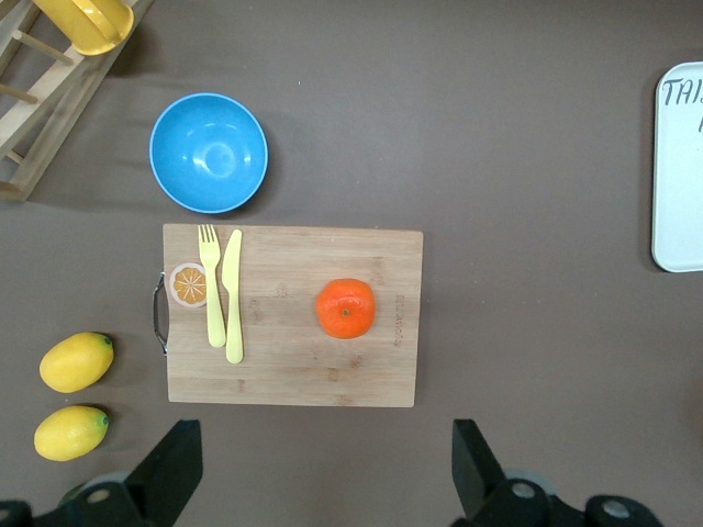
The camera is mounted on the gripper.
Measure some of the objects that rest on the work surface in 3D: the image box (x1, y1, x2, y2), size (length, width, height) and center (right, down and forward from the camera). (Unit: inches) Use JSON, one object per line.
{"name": "yellow lemon", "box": [40, 333, 114, 393], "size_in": [2.8, 2.4, 2.4], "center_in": [-13.1, 4.6, 21.0]}
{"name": "yellow lemon", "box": [34, 405, 109, 461], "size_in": [2.8, 2.3, 2.5], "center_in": [-13.7, 8.3, 21.4]}
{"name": "blue bowl", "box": [149, 92, 268, 213], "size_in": [5.1, 5.0, 2.0], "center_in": [-6.5, -5.1, 20.2]}

